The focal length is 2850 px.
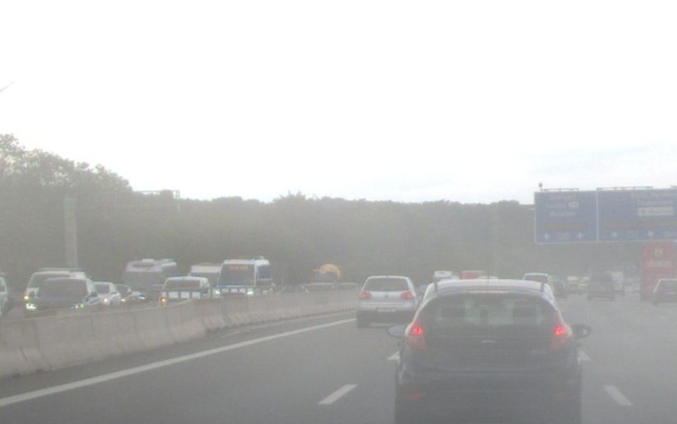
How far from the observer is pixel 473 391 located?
23.3 m

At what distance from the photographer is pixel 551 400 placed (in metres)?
23.2

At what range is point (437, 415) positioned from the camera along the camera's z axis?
23.4m

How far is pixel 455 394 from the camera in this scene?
76.6ft
